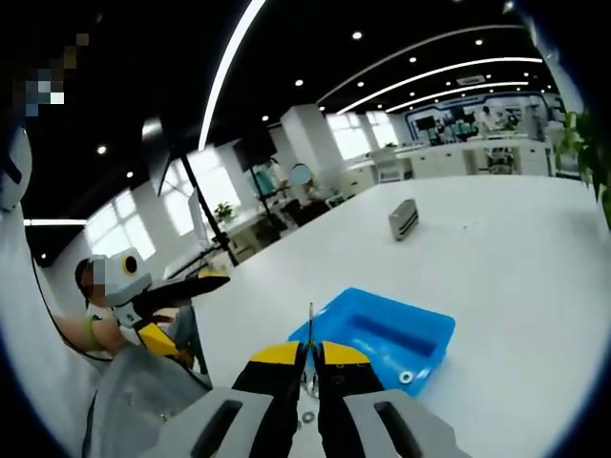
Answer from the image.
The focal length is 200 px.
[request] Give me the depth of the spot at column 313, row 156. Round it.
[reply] approx. 388 cm
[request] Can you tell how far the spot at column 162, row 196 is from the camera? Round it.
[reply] approx. 339 cm
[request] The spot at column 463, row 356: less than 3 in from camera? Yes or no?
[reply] no
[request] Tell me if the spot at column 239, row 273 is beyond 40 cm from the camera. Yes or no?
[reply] yes
